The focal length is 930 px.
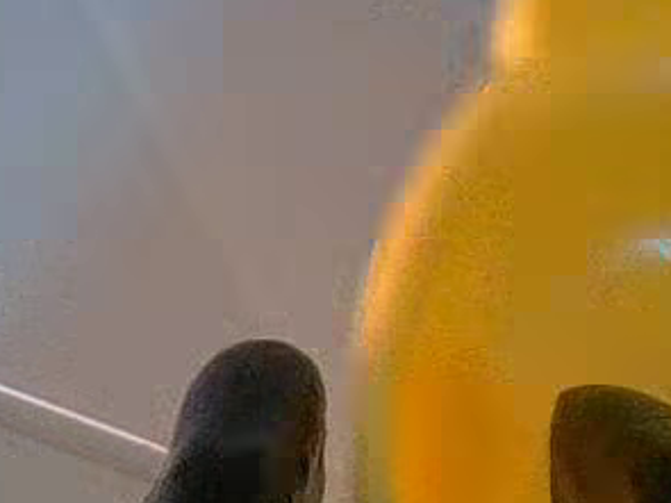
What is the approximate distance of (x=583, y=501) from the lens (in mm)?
84

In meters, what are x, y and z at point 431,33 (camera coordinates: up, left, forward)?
(0.040, -0.018, 0.172)

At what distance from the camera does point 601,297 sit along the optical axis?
0.13m

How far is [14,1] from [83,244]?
54 mm

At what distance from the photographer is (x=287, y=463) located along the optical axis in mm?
77

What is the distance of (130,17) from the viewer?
174mm

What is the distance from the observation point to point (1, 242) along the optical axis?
5.94 inches

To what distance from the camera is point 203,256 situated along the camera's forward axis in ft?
0.49

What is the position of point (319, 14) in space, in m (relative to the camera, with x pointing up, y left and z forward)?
(0.043, 0.003, 0.175)

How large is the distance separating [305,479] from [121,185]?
0.09 metres

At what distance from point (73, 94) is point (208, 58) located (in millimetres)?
24

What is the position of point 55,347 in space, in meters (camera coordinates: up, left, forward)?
(-0.015, 0.043, 0.142)

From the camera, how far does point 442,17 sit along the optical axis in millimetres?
174

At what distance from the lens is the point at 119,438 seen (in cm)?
13.4

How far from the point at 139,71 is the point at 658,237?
93mm

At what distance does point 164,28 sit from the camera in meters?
0.17

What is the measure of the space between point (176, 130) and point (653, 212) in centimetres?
8.0
